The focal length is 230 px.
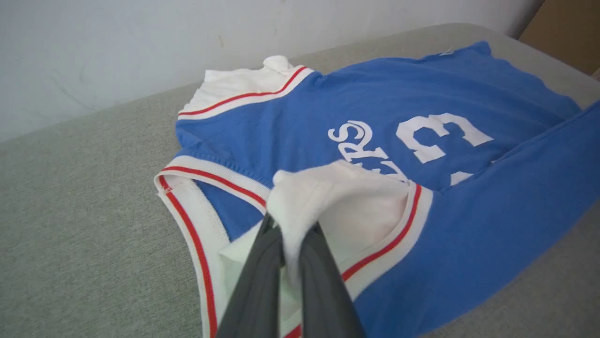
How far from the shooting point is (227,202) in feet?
0.61

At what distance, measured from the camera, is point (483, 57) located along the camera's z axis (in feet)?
1.13

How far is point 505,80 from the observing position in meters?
0.30

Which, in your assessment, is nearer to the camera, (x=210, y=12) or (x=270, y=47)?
(x=210, y=12)

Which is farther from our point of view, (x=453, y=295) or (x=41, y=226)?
(x=41, y=226)

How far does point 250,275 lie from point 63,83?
0.48m

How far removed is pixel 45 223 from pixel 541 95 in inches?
21.56

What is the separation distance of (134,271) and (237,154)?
0.12 meters

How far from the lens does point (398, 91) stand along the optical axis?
0.917ft

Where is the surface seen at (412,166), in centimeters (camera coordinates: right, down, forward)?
(10.2, 0.5, 20.7)

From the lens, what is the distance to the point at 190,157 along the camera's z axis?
0.20 meters

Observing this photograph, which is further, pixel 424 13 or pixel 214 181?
pixel 424 13

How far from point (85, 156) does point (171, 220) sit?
0.14 meters

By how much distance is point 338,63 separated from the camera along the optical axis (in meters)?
0.34

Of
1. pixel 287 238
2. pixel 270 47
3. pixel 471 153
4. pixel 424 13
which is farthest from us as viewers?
pixel 424 13

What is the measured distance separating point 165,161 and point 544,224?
1.066 feet

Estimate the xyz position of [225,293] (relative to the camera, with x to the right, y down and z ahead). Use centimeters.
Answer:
(-4.6, 8.3, 14.6)

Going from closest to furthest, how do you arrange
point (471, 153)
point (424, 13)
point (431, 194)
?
point (431, 194) → point (471, 153) → point (424, 13)

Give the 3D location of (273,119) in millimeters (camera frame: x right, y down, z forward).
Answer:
(-26, -45, 245)

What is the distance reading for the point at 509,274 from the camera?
15.1 centimetres

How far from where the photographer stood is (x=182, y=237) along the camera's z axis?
17.0 centimetres

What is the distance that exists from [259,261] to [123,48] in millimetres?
440

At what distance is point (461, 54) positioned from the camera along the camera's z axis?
0.35m
